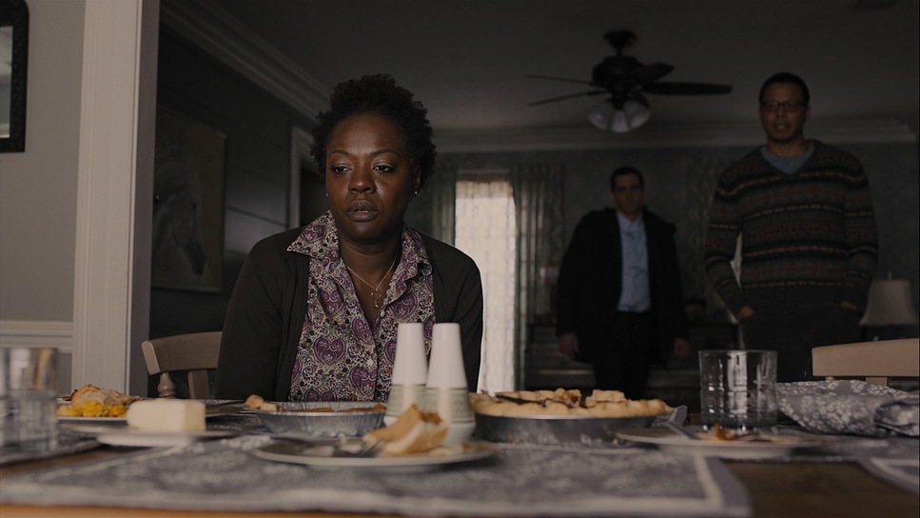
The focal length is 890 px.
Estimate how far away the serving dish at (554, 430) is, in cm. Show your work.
Edge pixels: (475, 423), (648, 427)
True size ≈ 19.9 cm
Apparent size = √((648 − 475)² + (427 − 423)²) = 173 px
Depth = focal length × true size / apparent size = 890 × 19.9 / 173 = 102.4 cm
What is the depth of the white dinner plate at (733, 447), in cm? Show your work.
Edge pixels: (617, 438), (819, 447)
True size ≈ 21.5 cm
Apparent size = √((819 − 617)² + (447 − 438)²) = 202 px
Depth = focal length × true size / apparent size = 890 × 21.5 / 202 = 94.7 cm
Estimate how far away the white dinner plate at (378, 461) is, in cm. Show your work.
Edge pixels: (254, 454), (491, 457)
True size ≈ 21.2 cm
Apparent size = √((491 − 254)² + (457 − 454)²) = 237 px
Depth = focal length × true size / apparent size = 890 × 21.2 / 237 = 79.6 cm
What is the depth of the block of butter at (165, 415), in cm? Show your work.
Edge pixels: (126, 414), (205, 416)
True size ≈ 9.2 cm
Apparent size = √((205 − 126)² + (416 − 414)²) = 79 px
Depth = focal length × true size / apparent size = 890 × 9.2 / 79 = 103.6 cm
